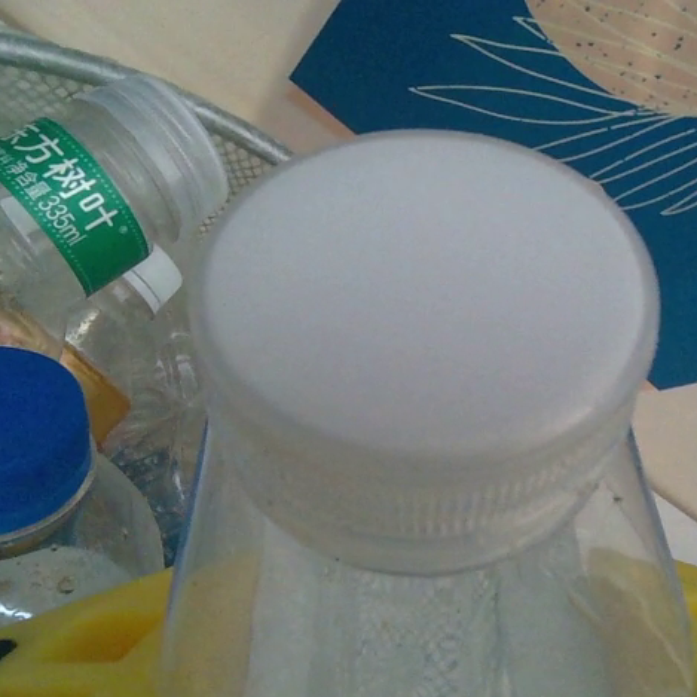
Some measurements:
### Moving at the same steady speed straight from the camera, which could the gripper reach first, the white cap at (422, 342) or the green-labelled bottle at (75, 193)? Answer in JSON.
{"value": "the white cap"}

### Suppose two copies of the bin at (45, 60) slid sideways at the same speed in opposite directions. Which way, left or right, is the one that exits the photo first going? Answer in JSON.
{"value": "left"}

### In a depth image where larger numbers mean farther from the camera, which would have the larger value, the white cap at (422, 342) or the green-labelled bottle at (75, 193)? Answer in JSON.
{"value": "the green-labelled bottle"}

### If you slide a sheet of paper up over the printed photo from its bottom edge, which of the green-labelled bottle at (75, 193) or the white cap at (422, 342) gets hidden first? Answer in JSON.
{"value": "the white cap"}

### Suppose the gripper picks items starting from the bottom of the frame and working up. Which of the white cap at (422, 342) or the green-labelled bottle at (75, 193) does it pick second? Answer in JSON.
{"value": "the green-labelled bottle"}

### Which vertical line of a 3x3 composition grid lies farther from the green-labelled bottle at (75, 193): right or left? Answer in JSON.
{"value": "right"}

